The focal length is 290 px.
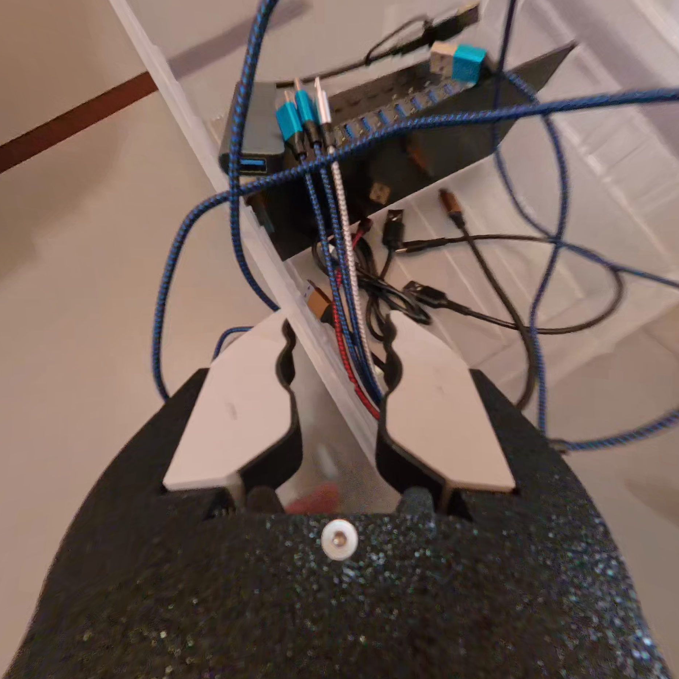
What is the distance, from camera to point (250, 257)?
0.21m

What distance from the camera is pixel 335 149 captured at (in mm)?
131

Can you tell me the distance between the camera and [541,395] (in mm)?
181

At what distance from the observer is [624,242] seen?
0.18 m

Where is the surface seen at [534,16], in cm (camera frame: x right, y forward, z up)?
(11.2, 16.8, 18.5)

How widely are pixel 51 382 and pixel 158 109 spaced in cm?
21.4

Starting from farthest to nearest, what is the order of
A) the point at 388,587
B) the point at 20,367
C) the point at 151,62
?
1. the point at 20,367
2. the point at 151,62
3. the point at 388,587

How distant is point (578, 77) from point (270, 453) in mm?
251

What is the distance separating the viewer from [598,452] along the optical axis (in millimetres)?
197

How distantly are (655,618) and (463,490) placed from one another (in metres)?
0.25

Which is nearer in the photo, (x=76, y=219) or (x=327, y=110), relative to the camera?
(x=327, y=110)

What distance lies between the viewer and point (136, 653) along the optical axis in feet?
0.13

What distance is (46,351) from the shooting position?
0.20 metres

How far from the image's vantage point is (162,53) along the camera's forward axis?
0.24 meters

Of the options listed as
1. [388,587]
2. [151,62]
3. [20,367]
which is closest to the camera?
[388,587]

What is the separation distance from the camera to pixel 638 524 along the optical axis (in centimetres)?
19.1

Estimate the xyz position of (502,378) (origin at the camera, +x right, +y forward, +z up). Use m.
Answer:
(0.113, 0.204, -0.028)

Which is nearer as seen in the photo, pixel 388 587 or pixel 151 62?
pixel 388 587

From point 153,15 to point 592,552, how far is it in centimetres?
40.8

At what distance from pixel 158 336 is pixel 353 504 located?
0.15 meters

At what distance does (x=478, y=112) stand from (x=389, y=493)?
0.753 ft

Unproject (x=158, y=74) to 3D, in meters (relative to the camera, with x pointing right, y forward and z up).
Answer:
(-0.072, 0.117, 0.105)

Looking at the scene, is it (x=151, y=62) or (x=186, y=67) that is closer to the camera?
(x=151, y=62)
